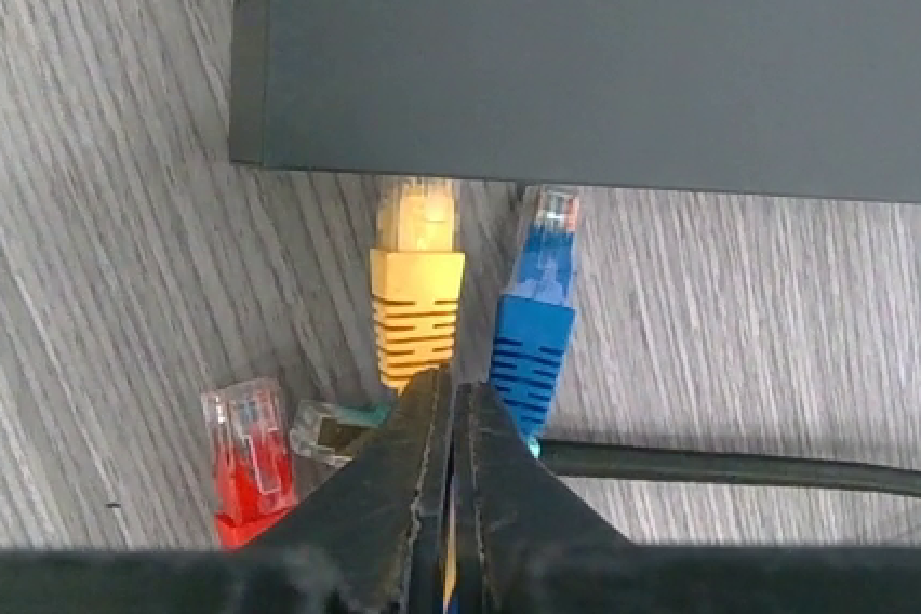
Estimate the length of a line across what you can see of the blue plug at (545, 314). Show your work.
Actual size ≈ 1.4 cm
Edges: (497, 306), (574, 320)
Size in the image = √((574 − 497)² + (320 − 306)²) = 78 px
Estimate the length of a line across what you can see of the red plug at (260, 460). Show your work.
Actual size ≈ 1.2 cm
Edges: (214, 465), (291, 457)
Size in the image = √((291 − 214)² + (465 − 457)²) = 77 px
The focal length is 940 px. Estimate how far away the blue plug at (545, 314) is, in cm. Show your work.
Distance from the camera = focal length × actual size ÷ size in the image = 940 × 1.4 ÷ 78 = 16.9 cm
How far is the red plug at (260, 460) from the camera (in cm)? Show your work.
Distance from the camera = focal length × actual size ÷ size in the image = 940 × 1.2 ÷ 77 = 14.6 cm
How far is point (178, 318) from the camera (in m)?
0.15
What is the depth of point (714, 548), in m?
0.04
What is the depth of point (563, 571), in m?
0.03
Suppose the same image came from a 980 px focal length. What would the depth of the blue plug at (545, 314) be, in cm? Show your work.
Distance from the camera = focal length × actual size ÷ size in the image = 980 × 1.4 ÷ 78 = 17.6 cm
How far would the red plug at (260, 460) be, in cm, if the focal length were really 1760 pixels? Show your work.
Distance from the camera = focal length × actual size ÷ size in the image = 1760 × 1.2 ÷ 77 = 27.4 cm
